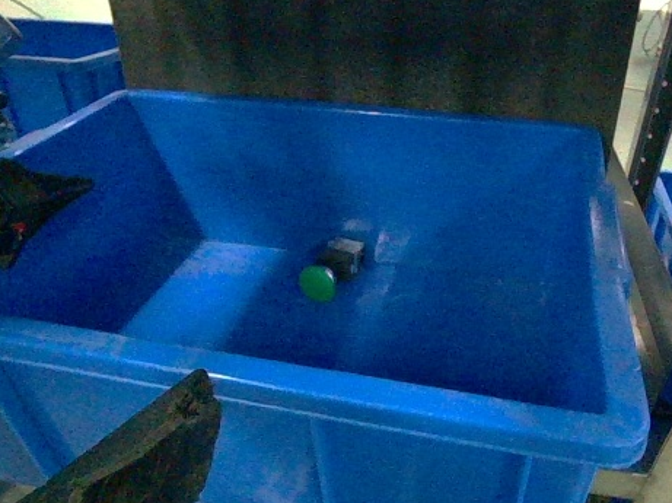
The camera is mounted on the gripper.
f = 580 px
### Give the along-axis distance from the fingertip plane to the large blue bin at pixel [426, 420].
9.8 centimetres

